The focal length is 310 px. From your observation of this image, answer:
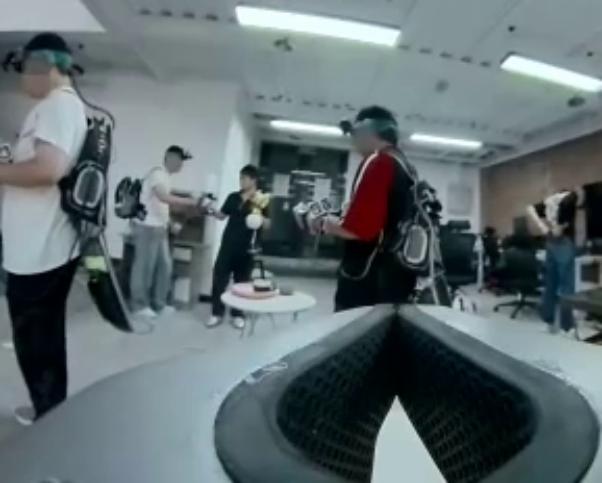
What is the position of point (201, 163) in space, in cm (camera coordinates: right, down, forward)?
(-130.2, -94.4, 401.8)

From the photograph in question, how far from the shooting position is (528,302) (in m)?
3.738

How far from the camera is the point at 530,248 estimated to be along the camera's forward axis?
4.052 meters

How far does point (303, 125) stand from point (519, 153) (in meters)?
3.721

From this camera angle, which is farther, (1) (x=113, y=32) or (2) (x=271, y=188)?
(2) (x=271, y=188)

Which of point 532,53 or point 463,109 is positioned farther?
point 463,109

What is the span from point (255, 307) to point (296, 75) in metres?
3.110

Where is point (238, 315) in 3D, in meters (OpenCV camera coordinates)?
(-0.663, 0.785, 3.519)

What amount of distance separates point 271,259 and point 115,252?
8.250ft

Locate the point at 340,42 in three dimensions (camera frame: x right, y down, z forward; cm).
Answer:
(31.8, -195.8, 270.3)

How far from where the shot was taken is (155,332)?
2916 mm

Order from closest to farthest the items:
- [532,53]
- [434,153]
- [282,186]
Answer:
[532,53] → [434,153] → [282,186]

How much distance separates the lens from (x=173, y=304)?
3.683 meters

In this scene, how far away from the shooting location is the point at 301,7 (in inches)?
87.62

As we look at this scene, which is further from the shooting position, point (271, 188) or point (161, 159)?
point (271, 188)

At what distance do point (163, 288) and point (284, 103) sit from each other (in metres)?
3.098

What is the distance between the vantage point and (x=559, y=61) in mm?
2134

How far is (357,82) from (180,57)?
229.2cm

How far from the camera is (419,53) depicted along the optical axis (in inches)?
102.56

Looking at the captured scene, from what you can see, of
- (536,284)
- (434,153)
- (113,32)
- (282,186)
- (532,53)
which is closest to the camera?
(532,53)

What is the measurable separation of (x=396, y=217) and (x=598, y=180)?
3.917 meters

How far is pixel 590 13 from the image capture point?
1367 mm

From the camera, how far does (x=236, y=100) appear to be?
4091 millimetres
